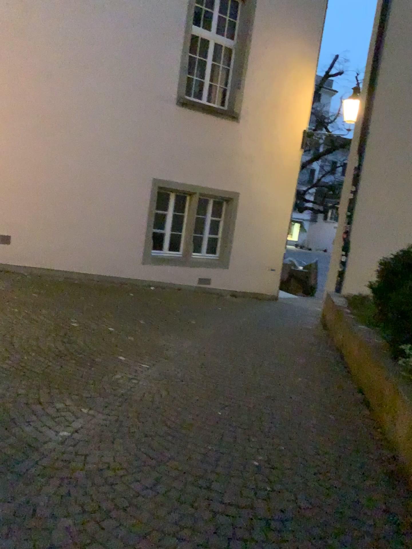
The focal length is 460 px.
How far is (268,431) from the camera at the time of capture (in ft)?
10.7

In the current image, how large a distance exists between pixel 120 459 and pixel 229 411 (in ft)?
3.64

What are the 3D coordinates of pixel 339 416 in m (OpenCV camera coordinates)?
(1.10, 1.21, 3.74)

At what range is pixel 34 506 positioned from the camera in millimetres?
2176

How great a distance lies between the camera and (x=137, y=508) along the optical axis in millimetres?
2250

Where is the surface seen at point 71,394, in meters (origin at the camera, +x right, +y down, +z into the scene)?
(-1.03, 0.97, 3.49)

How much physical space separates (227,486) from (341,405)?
71.9 inches

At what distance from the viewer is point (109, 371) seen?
4125 mm

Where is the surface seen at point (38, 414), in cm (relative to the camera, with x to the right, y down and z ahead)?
(-113, 99, 309)

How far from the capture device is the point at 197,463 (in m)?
2.72

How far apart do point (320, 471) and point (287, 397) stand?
1243mm

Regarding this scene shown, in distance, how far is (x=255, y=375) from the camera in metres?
4.55

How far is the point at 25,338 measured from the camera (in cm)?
442

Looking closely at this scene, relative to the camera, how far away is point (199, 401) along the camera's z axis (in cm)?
372

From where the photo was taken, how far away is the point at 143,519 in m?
2.18
